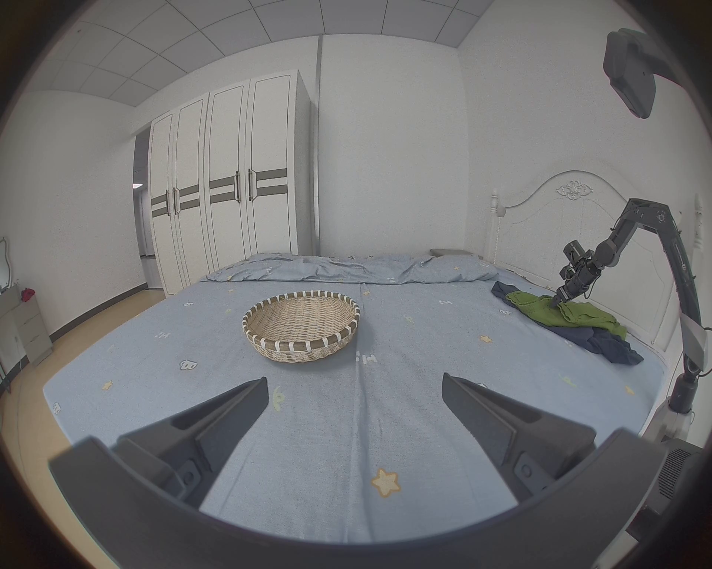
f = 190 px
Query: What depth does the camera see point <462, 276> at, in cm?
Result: The depth is 90.5 cm.
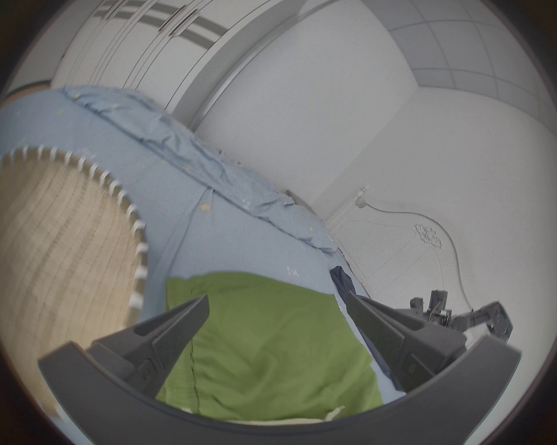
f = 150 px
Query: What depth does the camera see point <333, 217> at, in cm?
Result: The depth is 143.9 cm.
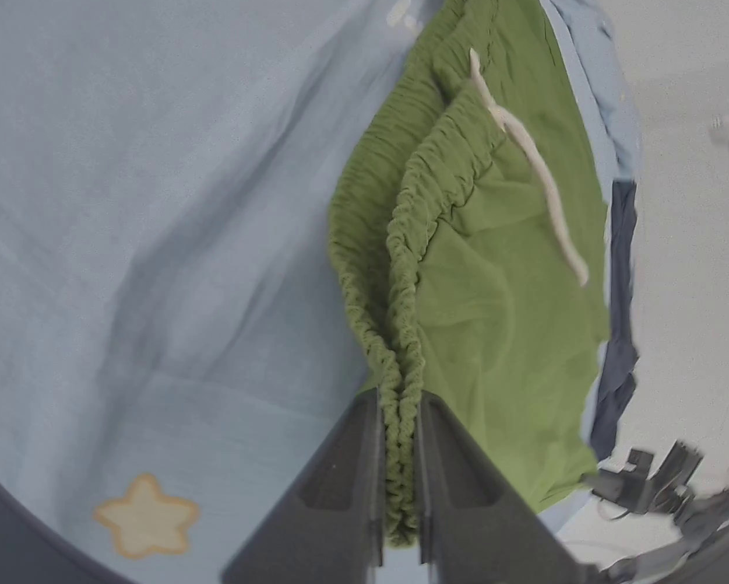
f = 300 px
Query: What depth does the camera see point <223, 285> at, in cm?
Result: The depth is 9.2 cm.
